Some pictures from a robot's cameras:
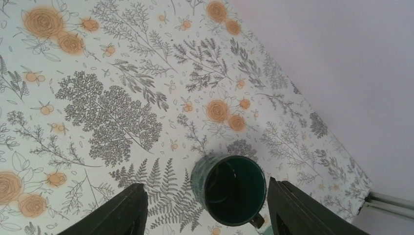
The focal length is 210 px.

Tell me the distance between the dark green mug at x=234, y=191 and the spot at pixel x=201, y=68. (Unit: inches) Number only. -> 8.3
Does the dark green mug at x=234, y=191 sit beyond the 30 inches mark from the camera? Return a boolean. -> false
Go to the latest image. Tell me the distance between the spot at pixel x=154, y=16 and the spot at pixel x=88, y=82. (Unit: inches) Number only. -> 5.8
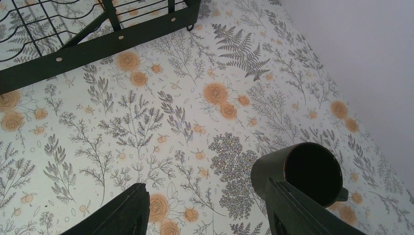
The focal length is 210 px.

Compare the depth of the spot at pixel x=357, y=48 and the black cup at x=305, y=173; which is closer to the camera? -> black cup at x=305, y=173
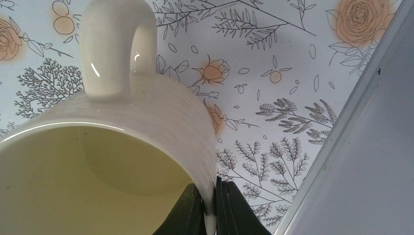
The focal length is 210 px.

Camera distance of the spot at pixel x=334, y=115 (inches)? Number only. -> 6.9
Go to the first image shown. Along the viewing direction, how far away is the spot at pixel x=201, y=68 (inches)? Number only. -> 14.1
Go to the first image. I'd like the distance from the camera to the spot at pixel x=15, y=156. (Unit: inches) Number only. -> 10.3
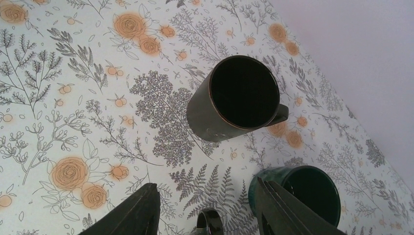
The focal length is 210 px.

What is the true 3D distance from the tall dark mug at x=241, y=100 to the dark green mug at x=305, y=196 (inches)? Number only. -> 6.4
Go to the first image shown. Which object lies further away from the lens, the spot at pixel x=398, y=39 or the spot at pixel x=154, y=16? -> spot at pixel x=154, y=16
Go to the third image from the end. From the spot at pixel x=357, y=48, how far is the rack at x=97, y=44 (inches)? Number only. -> 18.0
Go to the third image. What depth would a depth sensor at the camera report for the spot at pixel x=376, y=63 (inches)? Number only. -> 7.6
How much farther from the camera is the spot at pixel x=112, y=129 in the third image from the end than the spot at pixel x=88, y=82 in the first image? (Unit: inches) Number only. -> 1.8
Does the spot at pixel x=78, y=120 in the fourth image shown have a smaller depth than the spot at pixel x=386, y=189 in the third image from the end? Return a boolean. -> true
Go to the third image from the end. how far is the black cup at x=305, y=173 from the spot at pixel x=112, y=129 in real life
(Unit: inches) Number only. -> 12.3
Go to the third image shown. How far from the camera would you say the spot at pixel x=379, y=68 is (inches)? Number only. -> 8.0
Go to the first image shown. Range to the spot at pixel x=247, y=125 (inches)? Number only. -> 14.9
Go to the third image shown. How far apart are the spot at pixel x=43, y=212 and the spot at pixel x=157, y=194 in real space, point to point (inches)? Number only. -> 2.7
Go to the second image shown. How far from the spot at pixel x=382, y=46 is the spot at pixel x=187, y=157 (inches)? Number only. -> 15.0
